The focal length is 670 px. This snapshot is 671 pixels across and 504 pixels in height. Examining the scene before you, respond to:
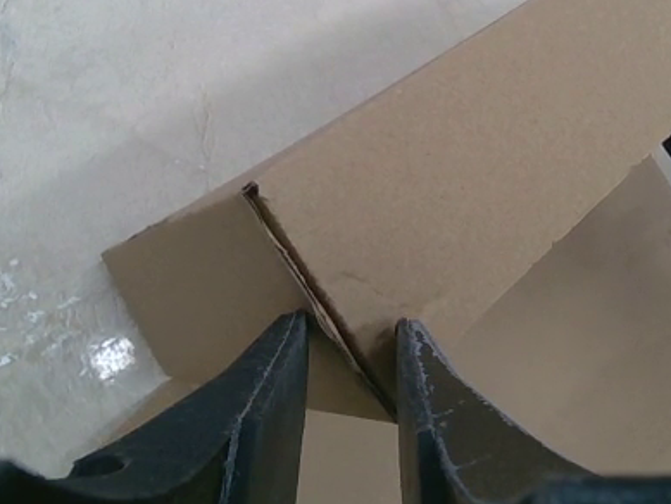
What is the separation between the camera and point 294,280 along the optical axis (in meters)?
0.147

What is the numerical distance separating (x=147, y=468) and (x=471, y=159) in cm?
11.5

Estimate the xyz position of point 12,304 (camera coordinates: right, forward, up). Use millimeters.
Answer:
(-133, 290, -21)

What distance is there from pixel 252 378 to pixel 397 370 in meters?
0.038

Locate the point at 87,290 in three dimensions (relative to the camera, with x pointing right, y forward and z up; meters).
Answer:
(-0.107, 0.300, -0.016)

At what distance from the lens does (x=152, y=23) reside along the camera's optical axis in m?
0.339

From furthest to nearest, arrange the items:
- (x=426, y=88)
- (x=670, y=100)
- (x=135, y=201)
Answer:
(x=135, y=201) > (x=670, y=100) > (x=426, y=88)

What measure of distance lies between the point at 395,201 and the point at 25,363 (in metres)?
0.201

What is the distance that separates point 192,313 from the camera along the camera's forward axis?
22.8 cm

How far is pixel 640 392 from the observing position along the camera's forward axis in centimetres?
37.5

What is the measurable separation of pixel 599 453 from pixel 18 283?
0.298 m

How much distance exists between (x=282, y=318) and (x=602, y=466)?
11.11 inches

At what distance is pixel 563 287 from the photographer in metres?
0.375

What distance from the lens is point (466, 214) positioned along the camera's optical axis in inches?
6.32

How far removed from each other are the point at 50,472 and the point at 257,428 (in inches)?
8.82

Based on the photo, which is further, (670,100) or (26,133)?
(26,133)

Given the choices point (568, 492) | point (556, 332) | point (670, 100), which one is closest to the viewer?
point (568, 492)

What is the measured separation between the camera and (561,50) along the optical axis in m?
0.182

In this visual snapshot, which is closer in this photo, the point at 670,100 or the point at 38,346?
the point at 670,100

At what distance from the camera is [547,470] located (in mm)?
71

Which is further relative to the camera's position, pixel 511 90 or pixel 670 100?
pixel 670 100

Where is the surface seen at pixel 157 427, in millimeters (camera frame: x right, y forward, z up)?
(-23, 89, -22)

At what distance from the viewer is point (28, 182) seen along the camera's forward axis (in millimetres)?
303
